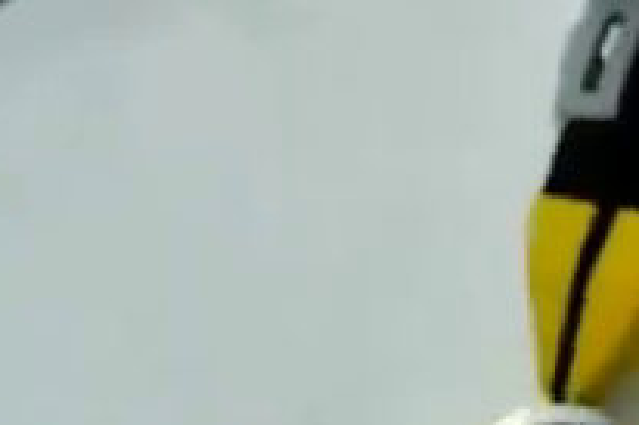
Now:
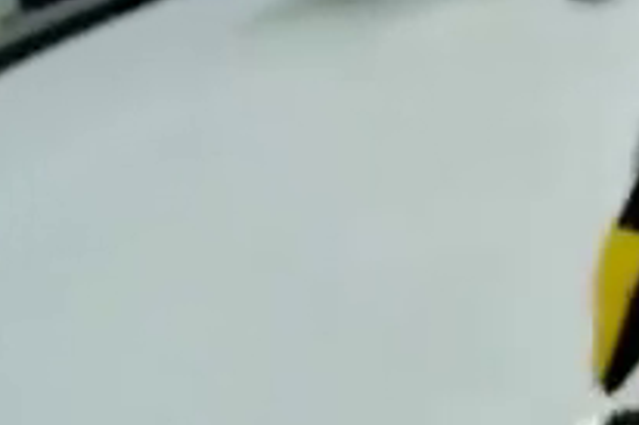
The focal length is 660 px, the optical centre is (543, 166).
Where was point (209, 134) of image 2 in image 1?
[99, 98]
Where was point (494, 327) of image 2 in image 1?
[399, 304]
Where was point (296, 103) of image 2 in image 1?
[191, 56]
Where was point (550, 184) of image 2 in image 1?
[467, 124]
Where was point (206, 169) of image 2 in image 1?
[90, 136]
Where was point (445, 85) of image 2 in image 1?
[352, 24]
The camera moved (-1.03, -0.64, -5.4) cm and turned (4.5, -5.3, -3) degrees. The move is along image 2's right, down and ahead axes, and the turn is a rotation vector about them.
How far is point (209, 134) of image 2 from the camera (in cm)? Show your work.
In image 1: (99, 98)
Lens distortion: too large to triangulate
Depth: about 46.1 cm
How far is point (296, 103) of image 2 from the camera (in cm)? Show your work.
In image 1: (191, 56)
Lens distortion: too large to triangulate
Depth: about 49.9 cm
